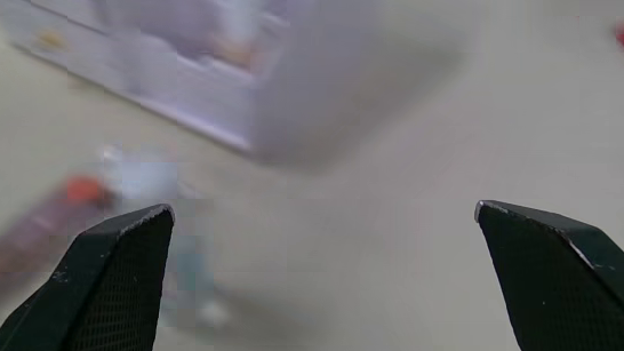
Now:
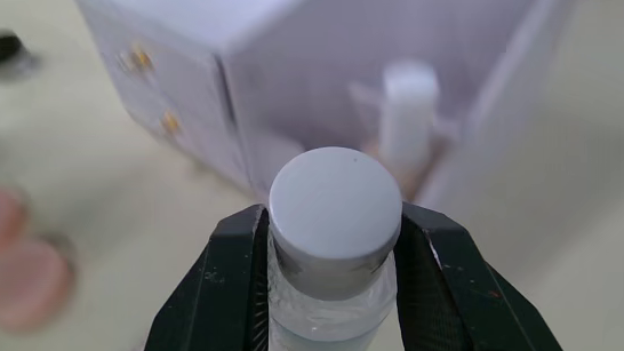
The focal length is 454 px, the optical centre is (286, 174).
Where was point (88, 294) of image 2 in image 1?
out of view
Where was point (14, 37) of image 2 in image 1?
out of view
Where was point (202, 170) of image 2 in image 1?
[87, 87]
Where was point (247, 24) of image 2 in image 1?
out of view
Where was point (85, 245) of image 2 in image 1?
out of view
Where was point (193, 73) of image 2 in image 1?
out of view
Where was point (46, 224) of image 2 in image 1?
out of view
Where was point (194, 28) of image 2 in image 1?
out of view
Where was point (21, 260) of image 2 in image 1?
out of view
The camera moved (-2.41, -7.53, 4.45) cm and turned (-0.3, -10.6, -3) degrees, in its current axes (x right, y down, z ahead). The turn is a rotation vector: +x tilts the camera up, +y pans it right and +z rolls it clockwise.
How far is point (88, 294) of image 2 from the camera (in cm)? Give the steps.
In image 1: out of view, so can't triangulate
Depth ≈ 27.5 cm
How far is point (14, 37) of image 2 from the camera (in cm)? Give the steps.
In image 1: out of view, so can't triangulate
Depth ≈ 45.7 cm
